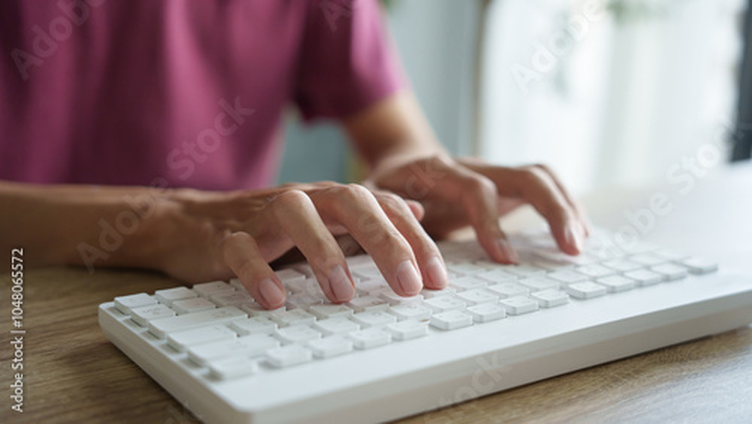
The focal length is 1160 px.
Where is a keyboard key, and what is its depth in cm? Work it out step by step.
Location: (194, 321)
Edges: (149, 328), (247, 314)
Size in the image = √((247 − 149)² + (328 − 314)²) = 99 px
Physical size ≈ 4.1 cm
Distance = focal length × physical size / size in the image = 1160 × 4.1 / 99 = 48.0 cm
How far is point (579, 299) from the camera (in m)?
0.521
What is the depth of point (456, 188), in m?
0.658
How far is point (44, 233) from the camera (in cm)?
64.6
